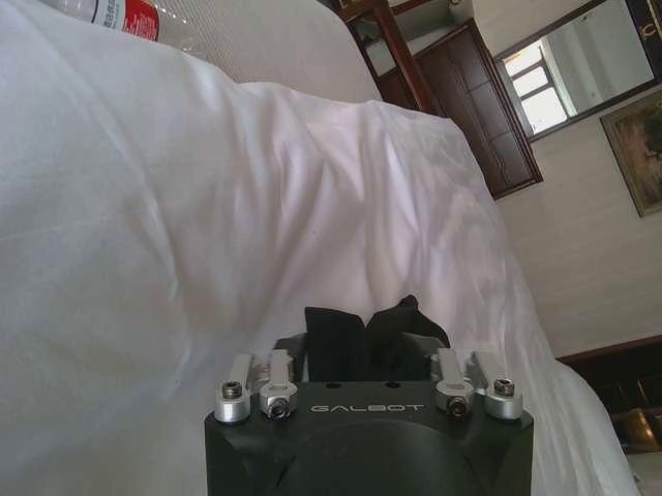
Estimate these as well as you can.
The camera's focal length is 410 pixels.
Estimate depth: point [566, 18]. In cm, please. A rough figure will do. 276 cm
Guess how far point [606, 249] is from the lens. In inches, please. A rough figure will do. 123 in
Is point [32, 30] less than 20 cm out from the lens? Yes
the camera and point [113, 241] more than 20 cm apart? No
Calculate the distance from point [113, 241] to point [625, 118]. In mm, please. 3586 mm
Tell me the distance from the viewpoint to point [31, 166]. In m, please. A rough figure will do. 0.10 m
